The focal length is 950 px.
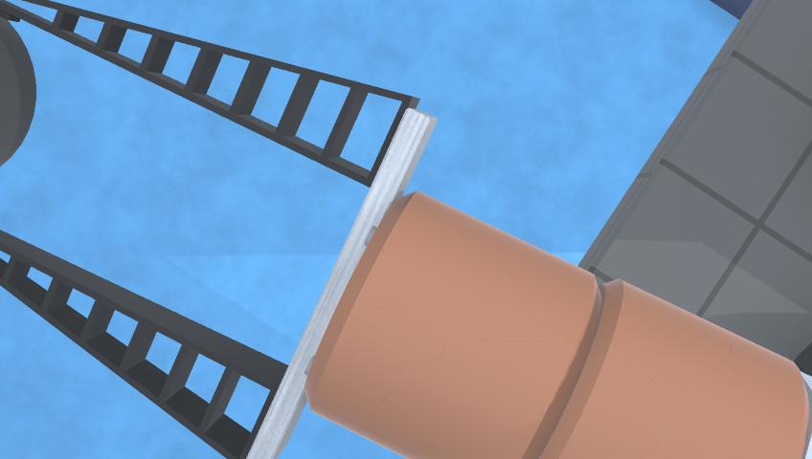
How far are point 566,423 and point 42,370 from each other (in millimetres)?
1284

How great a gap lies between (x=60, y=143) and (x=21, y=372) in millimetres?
330

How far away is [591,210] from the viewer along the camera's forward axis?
134.7cm

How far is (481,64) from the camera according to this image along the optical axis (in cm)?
134.4

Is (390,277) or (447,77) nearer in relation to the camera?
(390,277)

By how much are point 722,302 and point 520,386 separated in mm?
227

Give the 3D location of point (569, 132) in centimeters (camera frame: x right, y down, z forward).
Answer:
(23.1, -13.8, 134.6)

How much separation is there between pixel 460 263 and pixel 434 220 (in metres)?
0.013

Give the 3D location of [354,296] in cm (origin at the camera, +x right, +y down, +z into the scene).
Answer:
(-1.1, 1.5, 20.4)

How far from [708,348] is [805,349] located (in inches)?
8.35

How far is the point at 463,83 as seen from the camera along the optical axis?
134.5 cm

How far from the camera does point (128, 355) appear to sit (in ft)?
0.772

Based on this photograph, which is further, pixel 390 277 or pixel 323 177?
pixel 323 177

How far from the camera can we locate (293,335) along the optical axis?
134.9cm

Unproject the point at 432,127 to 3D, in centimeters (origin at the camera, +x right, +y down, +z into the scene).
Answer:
(0.6, -2.5, 23.2)

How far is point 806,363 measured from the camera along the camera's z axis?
0.385 meters

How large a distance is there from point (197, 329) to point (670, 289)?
8.98 inches

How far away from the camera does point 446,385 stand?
0.666 ft

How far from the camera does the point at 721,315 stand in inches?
15.76

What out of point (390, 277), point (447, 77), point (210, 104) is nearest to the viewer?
point (390, 277)

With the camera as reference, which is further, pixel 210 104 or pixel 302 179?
pixel 302 179

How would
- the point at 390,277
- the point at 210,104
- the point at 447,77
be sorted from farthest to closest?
the point at 447,77
the point at 210,104
the point at 390,277

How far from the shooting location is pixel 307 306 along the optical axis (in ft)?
4.425
